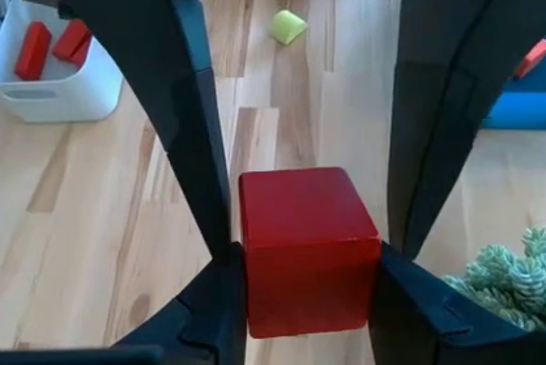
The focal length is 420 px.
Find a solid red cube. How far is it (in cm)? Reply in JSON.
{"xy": [310, 233], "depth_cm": 9.4}
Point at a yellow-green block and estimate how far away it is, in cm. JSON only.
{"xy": [289, 25], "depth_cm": 48.1}
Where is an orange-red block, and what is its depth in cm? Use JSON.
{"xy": [32, 60], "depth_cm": 49.5}
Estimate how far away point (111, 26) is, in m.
0.084
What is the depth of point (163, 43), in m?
0.087
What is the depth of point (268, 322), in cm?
10.3
